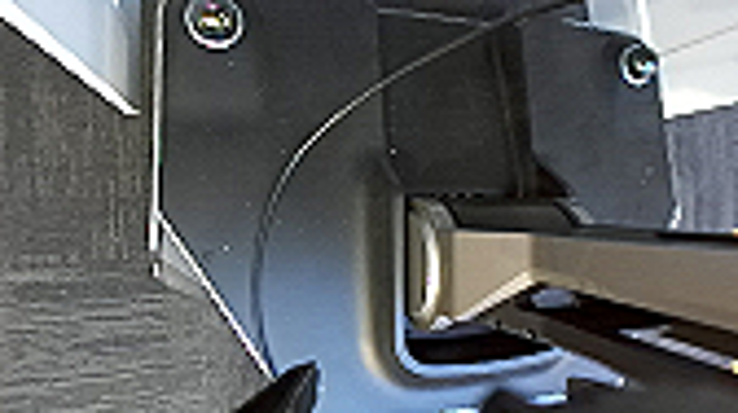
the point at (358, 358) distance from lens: 39 cm
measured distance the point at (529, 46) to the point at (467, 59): 8 cm
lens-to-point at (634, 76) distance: 53 cm
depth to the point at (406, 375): 40 cm
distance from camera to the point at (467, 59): 52 cm
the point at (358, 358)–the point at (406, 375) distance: 5 cm
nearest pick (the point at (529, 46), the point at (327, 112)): the point at (327, 112)
